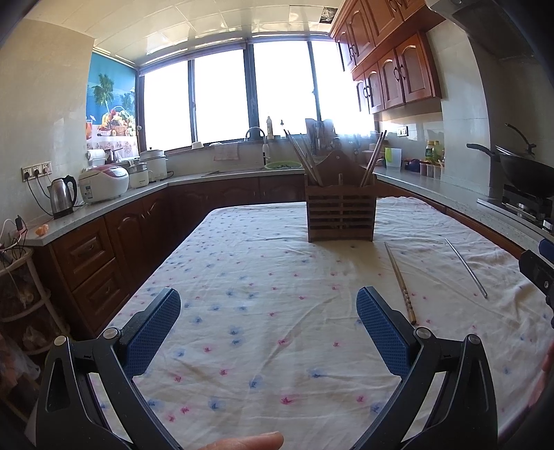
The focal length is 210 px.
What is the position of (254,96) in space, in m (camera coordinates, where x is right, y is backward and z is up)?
(-0.123, -1.917, 1.349)

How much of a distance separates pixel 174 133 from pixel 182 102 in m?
0.369

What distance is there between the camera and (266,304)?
0.264 m

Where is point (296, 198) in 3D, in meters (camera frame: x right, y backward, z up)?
(0.212, -1.513, 0.205)

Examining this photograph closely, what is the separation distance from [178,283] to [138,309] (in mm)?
83

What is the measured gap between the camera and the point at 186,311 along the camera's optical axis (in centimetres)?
25.5

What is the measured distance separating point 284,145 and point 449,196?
5.155 feet

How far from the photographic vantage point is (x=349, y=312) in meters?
0.231

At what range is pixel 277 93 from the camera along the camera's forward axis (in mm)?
1904

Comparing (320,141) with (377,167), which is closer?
(377,167)

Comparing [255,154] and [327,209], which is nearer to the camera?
[327,209]

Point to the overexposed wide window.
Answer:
(253, 96)

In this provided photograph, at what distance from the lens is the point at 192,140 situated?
209.4 cm

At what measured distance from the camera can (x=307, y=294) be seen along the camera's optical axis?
0.909ft

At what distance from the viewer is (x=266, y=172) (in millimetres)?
1461

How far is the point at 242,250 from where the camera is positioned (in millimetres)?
421

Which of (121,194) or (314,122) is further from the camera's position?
(314,122)

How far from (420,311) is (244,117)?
88.36 inches
